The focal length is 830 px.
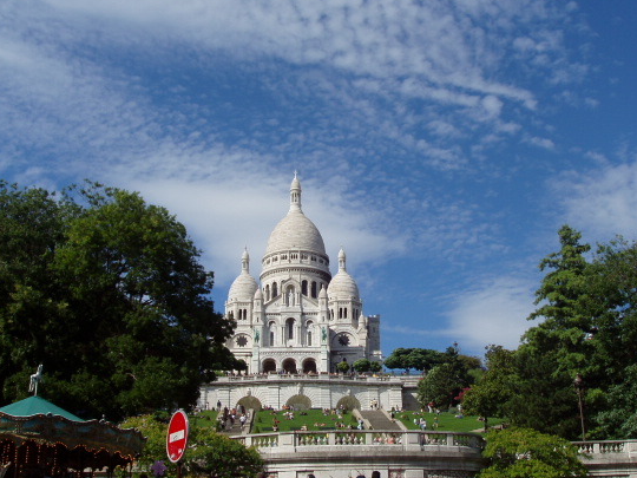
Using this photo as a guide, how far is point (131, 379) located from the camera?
2627 centimetres

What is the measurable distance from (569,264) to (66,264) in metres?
24.5

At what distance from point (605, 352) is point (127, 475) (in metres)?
18.9

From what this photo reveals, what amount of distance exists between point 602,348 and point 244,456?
16.3 m

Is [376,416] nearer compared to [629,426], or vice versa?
[629,426]

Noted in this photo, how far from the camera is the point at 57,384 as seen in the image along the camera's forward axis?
25.1 meters

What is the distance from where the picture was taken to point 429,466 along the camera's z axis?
24196 mm

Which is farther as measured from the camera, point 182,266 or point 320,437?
point 182,266

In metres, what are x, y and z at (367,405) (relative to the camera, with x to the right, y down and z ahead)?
(4.38, 14.88, 73.75)

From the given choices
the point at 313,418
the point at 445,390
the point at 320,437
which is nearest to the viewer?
the point at 320,437

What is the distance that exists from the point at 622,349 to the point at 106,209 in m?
20.6

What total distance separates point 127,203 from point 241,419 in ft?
86.6

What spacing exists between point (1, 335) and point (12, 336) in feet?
1.37

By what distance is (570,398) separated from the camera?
3595cm

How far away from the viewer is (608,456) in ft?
87.9

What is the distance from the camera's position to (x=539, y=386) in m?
37.3

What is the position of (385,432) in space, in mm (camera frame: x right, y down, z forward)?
(1975, 5733, 24424)

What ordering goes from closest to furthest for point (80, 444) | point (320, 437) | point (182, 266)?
point (80, 444) → point (320, 437) → point (182, 266)

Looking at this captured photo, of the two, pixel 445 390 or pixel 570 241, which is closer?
pixel 570 241

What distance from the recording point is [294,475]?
2424 centimetres

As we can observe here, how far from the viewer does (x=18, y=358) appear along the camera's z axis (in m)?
25.7

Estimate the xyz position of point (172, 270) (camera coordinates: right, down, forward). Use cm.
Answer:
(-516, 113, 2934)

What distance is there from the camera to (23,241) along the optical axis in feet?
96.1
